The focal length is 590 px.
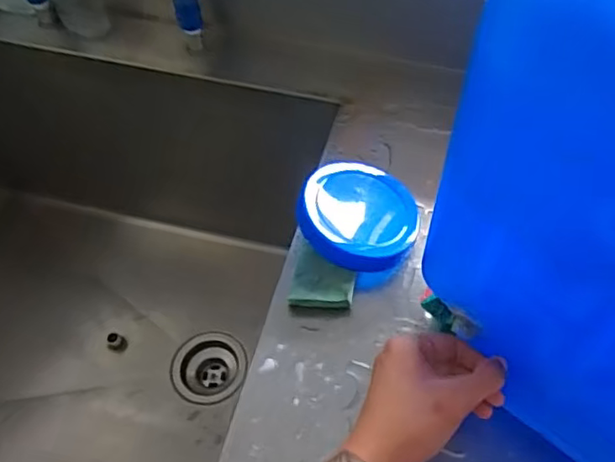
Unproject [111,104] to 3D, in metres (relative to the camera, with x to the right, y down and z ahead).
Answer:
(-0.333, -0.216, 1.037)

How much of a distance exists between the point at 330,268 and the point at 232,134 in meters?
0.663

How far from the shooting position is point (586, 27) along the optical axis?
22.0 cm

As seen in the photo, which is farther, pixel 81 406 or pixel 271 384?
pixel 81 406

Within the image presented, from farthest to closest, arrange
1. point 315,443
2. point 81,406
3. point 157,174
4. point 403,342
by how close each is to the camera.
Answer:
point 157,174
point 81,406
point 315,443
point 403,342

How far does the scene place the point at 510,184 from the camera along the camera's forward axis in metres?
0.286

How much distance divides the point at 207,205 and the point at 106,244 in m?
0.203

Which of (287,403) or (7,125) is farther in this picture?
(7,125)

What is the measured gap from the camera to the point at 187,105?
1098 millimetres

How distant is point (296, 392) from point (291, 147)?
71.7 centimetres

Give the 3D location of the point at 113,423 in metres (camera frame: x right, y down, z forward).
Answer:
(-0.274, 0.272, 0.870)

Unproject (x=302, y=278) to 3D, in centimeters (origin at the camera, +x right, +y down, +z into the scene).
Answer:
(-0.4, 4.3, 54.9)

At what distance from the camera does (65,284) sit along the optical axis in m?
1.069

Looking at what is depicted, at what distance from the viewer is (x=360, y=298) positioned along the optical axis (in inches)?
22.19

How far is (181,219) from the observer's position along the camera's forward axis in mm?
1206

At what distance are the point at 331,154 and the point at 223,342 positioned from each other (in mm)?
421

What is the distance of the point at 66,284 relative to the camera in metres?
1.070

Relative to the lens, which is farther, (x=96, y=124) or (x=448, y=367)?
(x=96, y=124)

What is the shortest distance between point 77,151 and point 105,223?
0.480 feet

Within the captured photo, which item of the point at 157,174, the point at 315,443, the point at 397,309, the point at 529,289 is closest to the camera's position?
the point at 529,289

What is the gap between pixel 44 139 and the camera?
1004mm

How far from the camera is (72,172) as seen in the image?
1.065 meters

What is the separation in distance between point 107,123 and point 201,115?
0.163 metres
